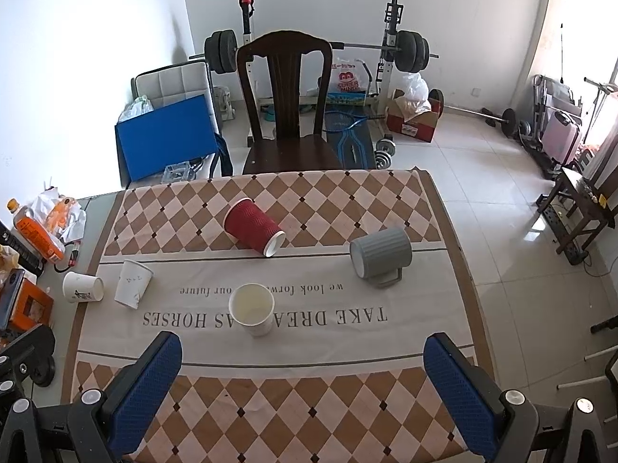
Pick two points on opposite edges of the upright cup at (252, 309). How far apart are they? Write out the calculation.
Real span ~ 7.6 cm
Edges: (228, 309), (273, 309)
Span in pixels = 273 - 228 = 45 px
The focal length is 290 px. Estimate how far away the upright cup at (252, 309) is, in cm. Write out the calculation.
Distance = focal length * real span / span in pixels = 290 * 7.6 / 45 = 49.0 cm
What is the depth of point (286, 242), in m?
0.629
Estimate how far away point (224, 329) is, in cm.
52.3
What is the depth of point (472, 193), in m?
1.725
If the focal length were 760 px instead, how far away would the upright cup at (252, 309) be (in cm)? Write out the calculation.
Distance = focal length * real span / span in pixels = 760 * 7.6 / 45 = 128.4 cm
